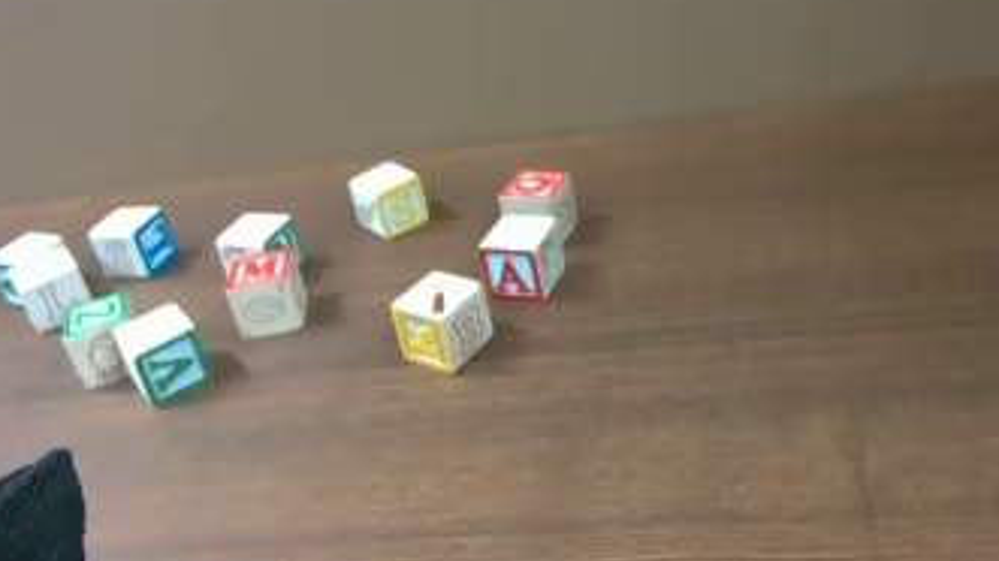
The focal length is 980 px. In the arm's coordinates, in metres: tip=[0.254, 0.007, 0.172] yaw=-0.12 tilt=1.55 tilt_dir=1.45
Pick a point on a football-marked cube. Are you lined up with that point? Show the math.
Football-marked cube: pixel (439, 312)
Where the gripper would land if lowered straight down: below the image
Error right in the image ≈ -0.076 m
Error up in the image ≈ 0.278 m
Image right, in the arm's axes = (cos(yaw), sin(yaw)) = (cos(-0.12), sin(-0.12)) = (0.993, -0.120)
Image up, in the arm's axes = (-sin(yaw), cos(yaw)) = (0.120, 0.993)
Move = error right · image right + error up · image up = -0.076 · (0.993, -0.120) + 0.278 · (0.120, 0.993) = (-0.042, 0.285) m
Goal = tip + move = (0.254, 0.007) + (-0.042, 0.285) = (0.212, 0.292) m
Length of the move = √((-0.042)² + 0.285²) = 0.288 m
Lined up (within 0.02 m)? 0.288 ≥ 0.02, so no
